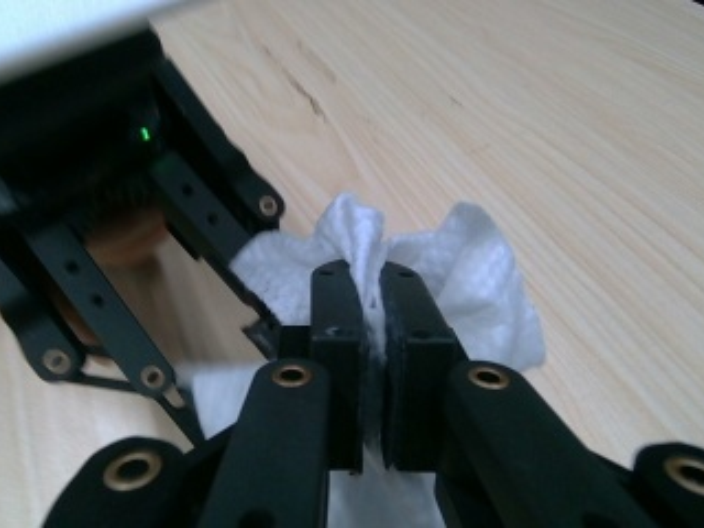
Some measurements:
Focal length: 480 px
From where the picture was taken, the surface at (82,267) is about 5 inches away.
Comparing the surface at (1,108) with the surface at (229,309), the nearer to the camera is the surface at (1,108).
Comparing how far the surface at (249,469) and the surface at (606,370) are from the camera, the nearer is the surface at (249,469).
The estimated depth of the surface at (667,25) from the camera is 15 inches.
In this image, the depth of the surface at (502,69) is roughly 13 inches.
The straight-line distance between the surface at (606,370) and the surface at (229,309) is 6 inches.
